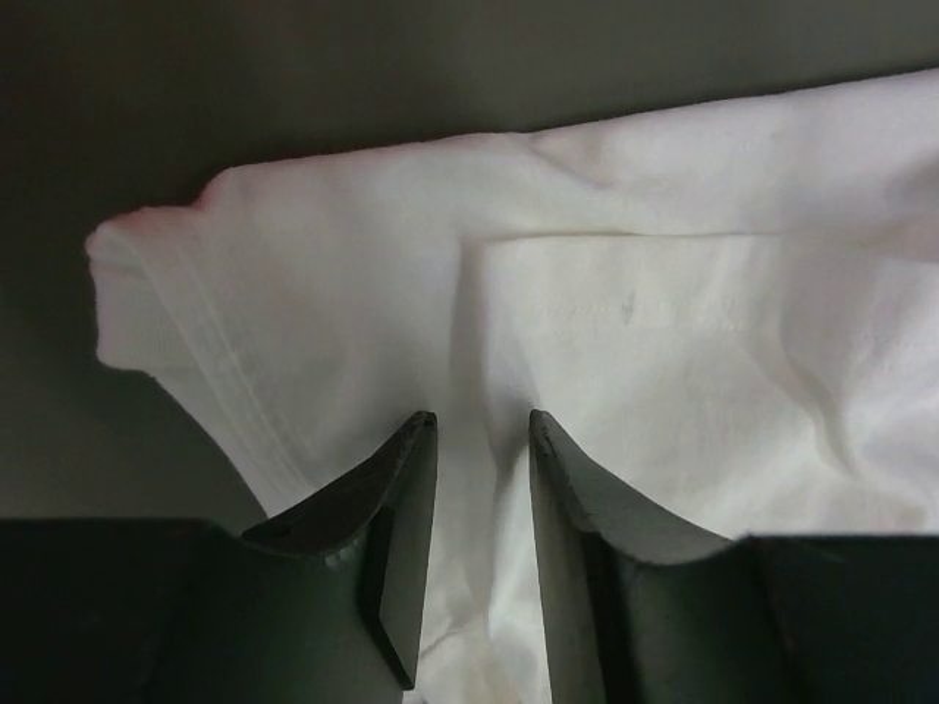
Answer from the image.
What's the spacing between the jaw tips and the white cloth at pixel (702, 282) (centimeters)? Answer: Approximately 7.0 cm
